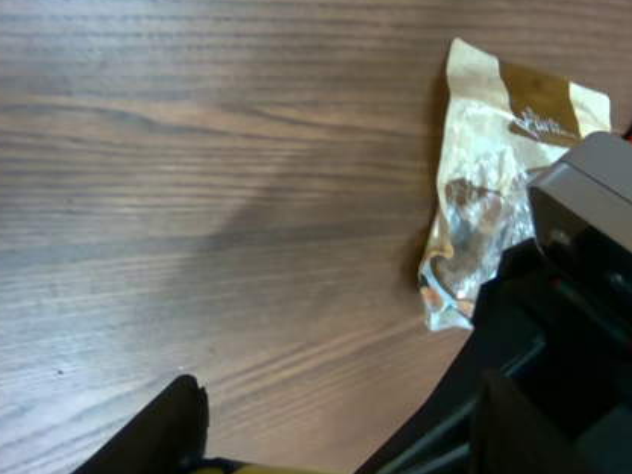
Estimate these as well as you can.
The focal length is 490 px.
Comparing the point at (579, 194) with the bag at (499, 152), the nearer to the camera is the point at (579, 194).
